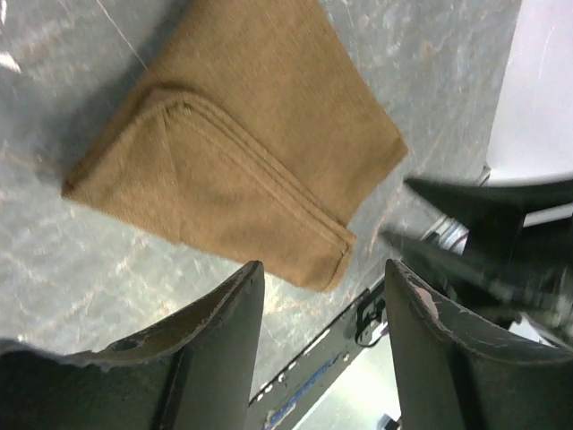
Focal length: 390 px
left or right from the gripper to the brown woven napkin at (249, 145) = left
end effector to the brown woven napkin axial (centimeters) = 10.8
